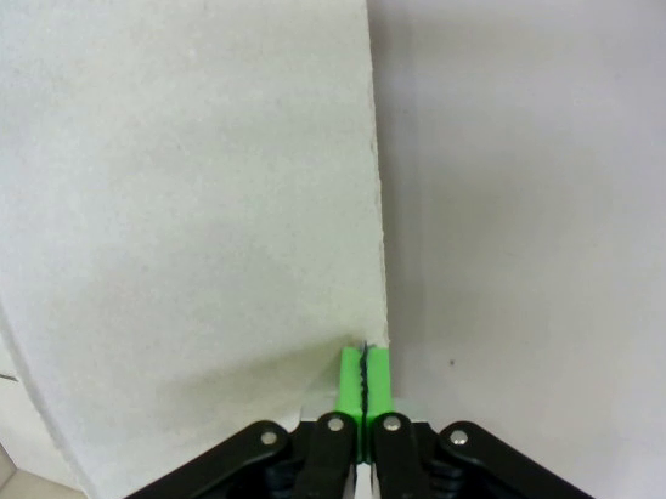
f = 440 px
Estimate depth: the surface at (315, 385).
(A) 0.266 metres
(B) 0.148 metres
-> B
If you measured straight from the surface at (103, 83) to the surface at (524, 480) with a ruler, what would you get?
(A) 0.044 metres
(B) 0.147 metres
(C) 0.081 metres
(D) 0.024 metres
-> B
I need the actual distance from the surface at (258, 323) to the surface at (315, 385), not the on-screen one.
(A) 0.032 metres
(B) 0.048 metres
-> A
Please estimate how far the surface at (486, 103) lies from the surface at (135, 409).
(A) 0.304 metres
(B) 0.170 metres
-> B
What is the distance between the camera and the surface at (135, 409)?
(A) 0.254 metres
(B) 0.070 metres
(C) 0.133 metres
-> C
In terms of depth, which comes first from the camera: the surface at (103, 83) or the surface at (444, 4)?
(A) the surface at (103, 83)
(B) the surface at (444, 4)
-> A
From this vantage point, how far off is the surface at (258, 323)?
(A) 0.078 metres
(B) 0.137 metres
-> B
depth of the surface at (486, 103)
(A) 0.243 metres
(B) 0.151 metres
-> B
